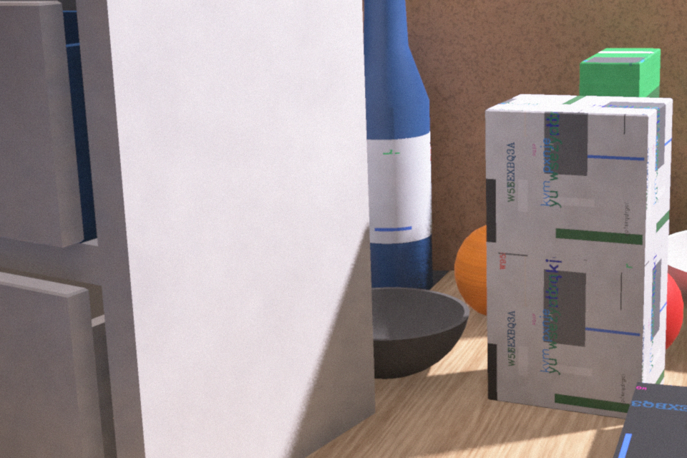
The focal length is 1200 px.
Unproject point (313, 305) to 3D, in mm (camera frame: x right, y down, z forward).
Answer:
(-15, 39, 599)

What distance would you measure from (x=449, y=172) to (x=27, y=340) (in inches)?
17.94

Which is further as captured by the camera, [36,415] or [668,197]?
[668,197]

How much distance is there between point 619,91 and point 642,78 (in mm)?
19

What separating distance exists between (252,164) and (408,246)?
0.327 metres

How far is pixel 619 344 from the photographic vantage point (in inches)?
24.81

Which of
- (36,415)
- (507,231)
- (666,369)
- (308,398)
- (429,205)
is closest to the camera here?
(36,415)

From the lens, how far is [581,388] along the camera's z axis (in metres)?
0.646

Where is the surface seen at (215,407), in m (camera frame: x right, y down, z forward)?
(-0.058, 0.081, 0.543)

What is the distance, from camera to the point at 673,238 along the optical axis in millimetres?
812

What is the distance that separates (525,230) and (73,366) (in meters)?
0.257

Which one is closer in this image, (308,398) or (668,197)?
(308,398)

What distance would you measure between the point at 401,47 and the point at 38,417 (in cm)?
41.7

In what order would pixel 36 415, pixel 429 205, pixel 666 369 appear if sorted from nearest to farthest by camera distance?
pixel 36 415, pixel 666 369, pixel 429 205

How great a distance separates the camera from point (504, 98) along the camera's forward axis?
885 millimetres

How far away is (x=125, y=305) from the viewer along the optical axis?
49.3 centimetres

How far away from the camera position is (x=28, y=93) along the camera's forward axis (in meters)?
0.480

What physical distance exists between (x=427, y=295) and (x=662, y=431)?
0.221m

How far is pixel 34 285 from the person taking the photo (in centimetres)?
51.1

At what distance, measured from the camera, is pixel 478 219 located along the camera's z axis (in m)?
0.911

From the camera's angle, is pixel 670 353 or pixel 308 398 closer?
pixel 308 398

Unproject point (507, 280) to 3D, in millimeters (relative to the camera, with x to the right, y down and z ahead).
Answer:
(89, 28, 650)

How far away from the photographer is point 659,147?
62.5 cm
